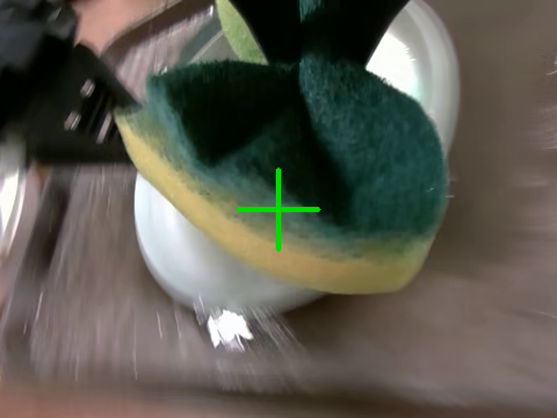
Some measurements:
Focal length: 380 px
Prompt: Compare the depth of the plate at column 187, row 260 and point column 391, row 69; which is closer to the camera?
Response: point column 391, row 69

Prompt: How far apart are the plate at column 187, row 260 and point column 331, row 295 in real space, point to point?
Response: 8.9 centimeters

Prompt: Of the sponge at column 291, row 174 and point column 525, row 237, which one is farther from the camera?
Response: point column 525, row 237

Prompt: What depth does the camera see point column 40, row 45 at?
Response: 18.7 centimeters

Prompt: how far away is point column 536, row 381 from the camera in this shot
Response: 10.5 centimeters

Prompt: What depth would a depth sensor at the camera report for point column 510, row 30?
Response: 15.0 centimeters

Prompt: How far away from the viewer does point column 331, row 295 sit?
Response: 15.3 centimeters

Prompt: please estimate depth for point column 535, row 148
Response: 12.8 centimeters

